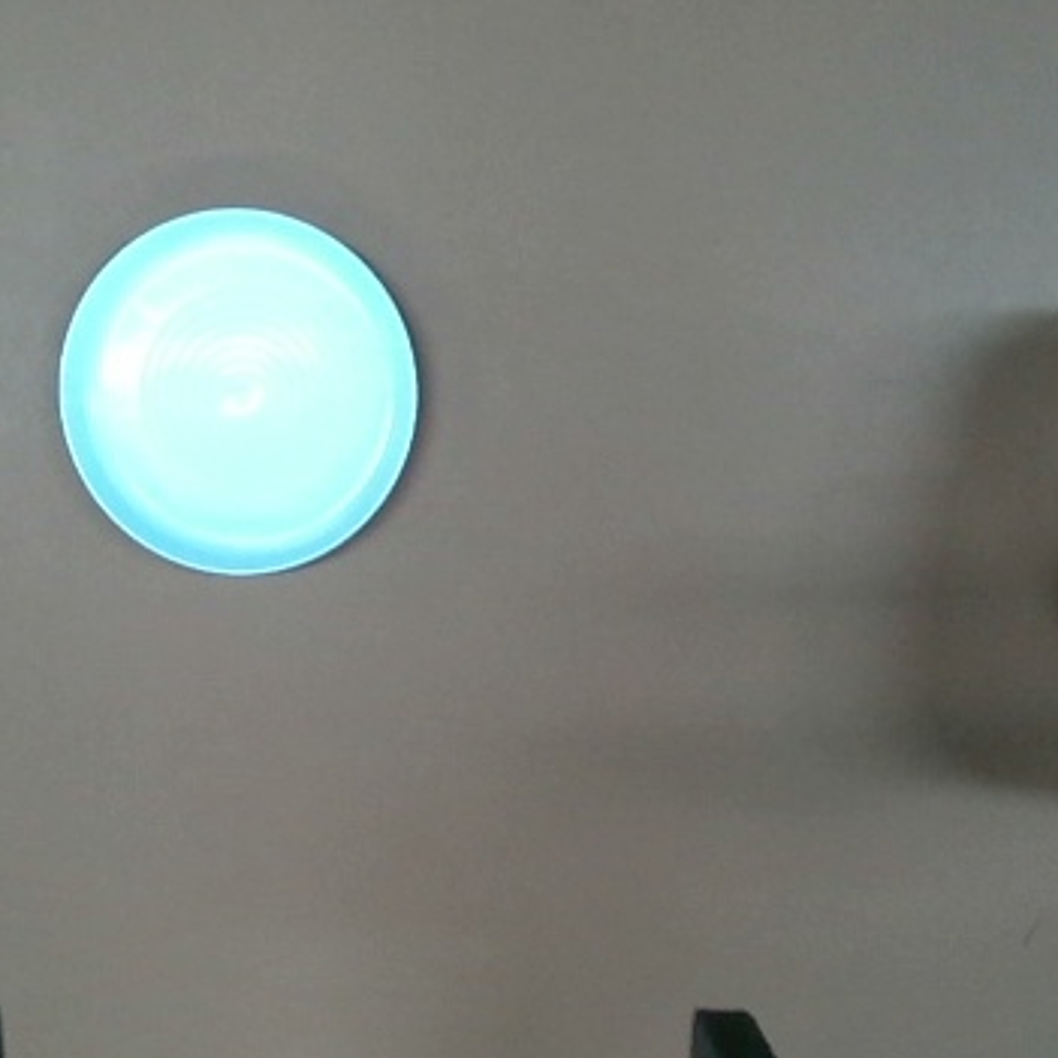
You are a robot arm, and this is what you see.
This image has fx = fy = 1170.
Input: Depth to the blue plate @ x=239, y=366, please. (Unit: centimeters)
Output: 61.1 cm
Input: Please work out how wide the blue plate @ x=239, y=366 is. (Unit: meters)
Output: 0.184 m
